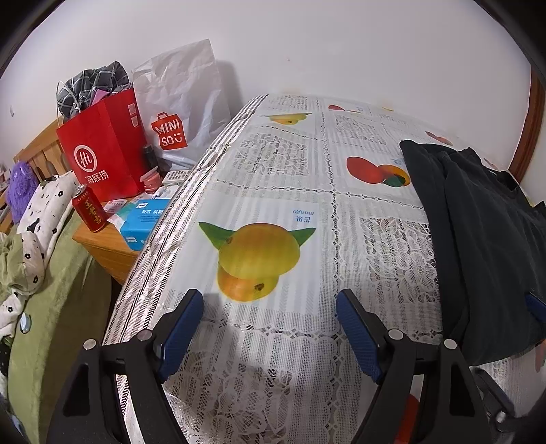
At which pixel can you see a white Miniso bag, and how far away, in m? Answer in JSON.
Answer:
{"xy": [184, 102], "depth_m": 0.366}

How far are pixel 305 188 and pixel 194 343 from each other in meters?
0.15

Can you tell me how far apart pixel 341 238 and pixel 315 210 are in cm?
3.3

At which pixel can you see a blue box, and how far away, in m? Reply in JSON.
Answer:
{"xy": [143, 222], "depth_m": 0.316}

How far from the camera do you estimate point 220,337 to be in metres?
0.10

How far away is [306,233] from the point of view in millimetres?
148

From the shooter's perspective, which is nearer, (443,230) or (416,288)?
(416,288)

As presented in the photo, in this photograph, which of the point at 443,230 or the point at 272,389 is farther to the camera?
the point at 443,230

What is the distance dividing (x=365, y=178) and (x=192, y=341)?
20.4 cm

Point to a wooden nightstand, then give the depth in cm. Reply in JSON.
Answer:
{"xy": [102, 239], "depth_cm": 37.6}

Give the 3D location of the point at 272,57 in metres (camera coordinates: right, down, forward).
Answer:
(0.008, -0.424, 0.370)

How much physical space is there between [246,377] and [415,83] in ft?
2.09

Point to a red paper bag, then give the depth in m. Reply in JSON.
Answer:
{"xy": [102, 154], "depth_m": 0.357}

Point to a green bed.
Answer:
(44,307)

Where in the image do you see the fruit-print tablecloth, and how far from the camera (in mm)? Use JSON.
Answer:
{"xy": [273, 191], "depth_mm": 178}

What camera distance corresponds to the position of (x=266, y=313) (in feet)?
0.37

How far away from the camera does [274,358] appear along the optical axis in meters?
0.10

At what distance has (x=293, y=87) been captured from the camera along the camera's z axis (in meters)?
0.42

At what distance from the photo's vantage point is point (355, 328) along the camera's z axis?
0.272 ft

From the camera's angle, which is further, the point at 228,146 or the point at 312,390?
the point at 228,146

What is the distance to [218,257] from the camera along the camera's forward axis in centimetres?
13.6

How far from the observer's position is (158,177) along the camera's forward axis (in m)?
0.46

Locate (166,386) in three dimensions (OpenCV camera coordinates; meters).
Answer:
(-0.056, 0.082, 0.083)
